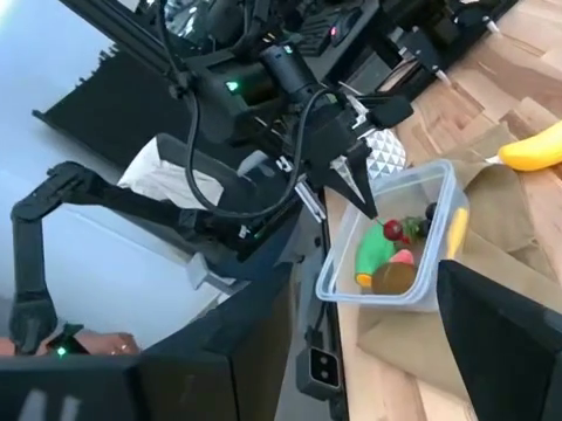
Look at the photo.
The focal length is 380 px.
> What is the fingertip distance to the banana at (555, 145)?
34.5 cm
